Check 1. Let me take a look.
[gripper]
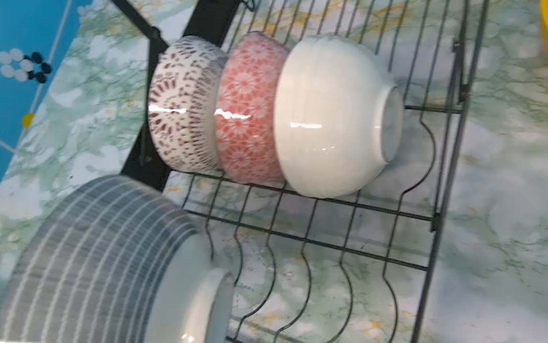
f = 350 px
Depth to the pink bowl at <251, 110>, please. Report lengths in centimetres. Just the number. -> 25.5
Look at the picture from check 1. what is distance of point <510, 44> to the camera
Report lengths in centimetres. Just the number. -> 30.8
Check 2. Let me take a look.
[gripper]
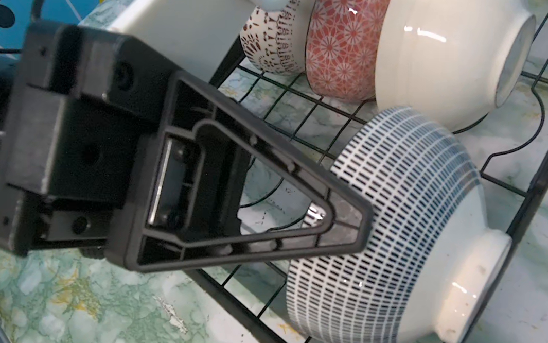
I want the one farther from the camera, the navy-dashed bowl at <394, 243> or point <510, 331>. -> point <510, 331>
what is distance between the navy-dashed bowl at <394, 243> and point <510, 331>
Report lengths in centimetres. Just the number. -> 13.7
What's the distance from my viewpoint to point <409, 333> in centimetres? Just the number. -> 13.4
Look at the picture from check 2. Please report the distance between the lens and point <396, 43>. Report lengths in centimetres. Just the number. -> 20.2
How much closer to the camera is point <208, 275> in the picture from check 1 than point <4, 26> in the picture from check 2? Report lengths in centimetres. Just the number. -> 36.4
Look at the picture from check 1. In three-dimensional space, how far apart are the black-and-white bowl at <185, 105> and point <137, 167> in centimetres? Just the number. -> 10.1
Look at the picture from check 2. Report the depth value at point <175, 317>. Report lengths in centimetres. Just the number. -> 26.5
